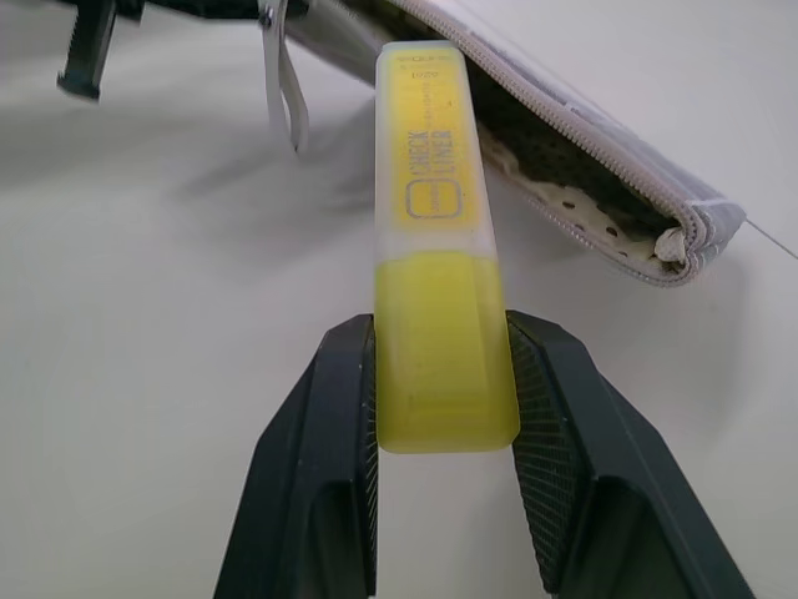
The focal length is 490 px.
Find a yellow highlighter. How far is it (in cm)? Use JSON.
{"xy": [444, 365], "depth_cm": 8.4}
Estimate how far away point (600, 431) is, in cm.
6.2
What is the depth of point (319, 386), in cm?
6.9
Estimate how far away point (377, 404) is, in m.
0.083
